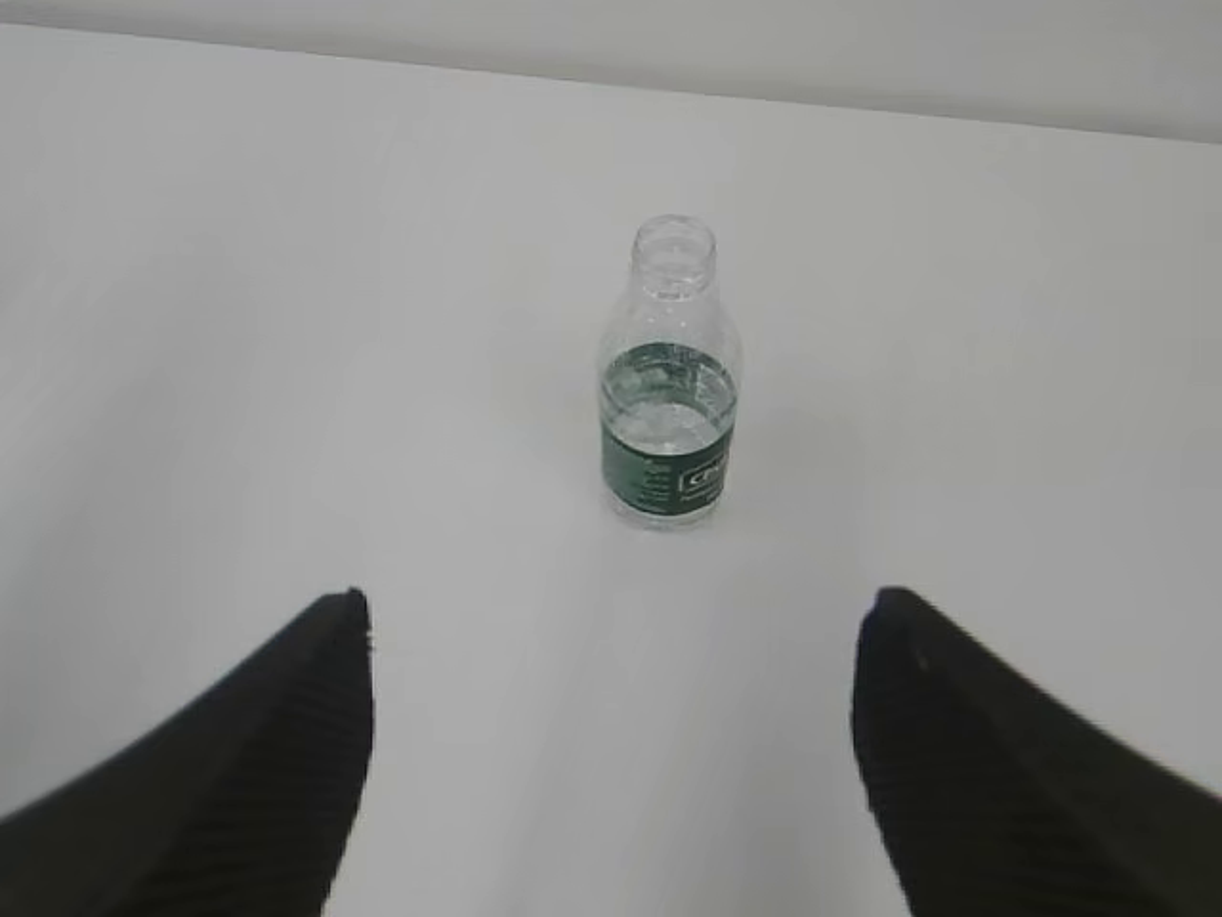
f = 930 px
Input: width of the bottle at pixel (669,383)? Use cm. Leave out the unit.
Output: 5.6
